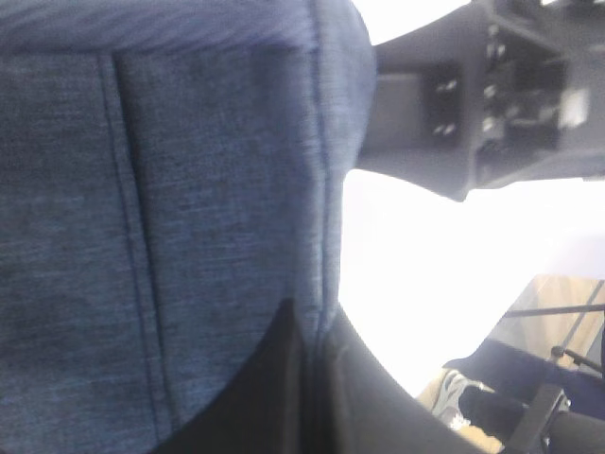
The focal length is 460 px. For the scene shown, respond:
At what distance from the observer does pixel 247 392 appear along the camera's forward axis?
0.252 feet

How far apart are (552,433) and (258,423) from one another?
64.6 centimetres

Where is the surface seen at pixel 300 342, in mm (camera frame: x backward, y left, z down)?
(-95, 1, 27)

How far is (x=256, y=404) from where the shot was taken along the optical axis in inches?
2.88

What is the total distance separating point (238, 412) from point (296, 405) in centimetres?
1.0

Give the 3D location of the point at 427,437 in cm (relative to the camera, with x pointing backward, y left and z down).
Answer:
(-6.4, -1.7, 3.1)

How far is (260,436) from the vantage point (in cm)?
6.4

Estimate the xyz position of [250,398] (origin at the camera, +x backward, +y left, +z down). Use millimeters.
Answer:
(-75, 8, 30)

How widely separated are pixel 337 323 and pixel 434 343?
418mm

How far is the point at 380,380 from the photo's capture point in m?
0.081

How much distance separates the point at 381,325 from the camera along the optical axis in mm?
427

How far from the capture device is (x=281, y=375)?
82 millimetres

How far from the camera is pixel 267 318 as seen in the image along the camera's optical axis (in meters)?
0.133

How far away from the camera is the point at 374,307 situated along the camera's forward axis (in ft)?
1.376

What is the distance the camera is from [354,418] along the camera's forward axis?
0.069 meters
